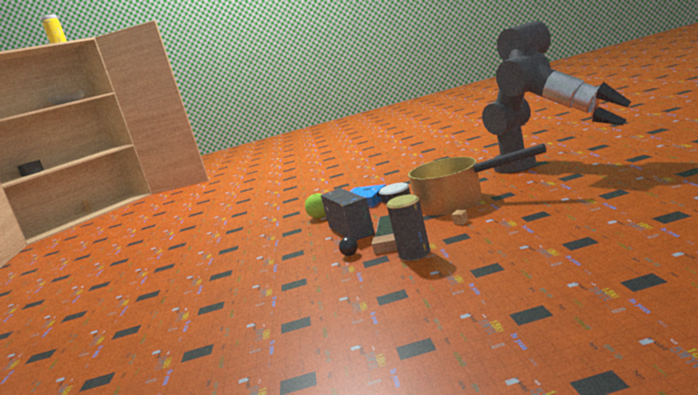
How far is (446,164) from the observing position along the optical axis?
4.613 ft

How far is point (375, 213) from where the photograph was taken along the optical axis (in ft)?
4.659

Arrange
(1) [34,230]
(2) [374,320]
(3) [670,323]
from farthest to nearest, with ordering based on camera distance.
1. (1) [34,230]
2. (2) [374,320]
3. (3) [670,323]

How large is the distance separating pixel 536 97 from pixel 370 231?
154.8cm

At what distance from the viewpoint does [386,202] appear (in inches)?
57.71

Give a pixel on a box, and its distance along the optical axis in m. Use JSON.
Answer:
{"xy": [347, 213], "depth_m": 1.240}

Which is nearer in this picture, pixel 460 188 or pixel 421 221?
pixel 421 221

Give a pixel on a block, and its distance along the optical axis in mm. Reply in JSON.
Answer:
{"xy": [383, 243], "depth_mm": 1144}

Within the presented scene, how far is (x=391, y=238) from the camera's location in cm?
115.2

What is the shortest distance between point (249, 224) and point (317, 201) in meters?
0.275

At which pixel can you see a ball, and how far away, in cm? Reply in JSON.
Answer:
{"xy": [348, 246], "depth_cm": 115.4}

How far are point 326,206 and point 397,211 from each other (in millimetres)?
363

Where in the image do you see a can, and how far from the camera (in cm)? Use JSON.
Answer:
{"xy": [393, 192], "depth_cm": 144.9}

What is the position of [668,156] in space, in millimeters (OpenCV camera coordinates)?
(763, -97, 1275)

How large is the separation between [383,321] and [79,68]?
2251mm

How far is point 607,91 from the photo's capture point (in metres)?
1.157

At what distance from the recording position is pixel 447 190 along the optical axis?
4.127 ft

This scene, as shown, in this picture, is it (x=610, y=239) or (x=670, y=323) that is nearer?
(x=670, y=323)

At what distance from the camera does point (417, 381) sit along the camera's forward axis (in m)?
0.701

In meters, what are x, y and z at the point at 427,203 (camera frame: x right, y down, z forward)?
(0.190, 0.015, 1.292)

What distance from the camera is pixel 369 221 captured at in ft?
4.152
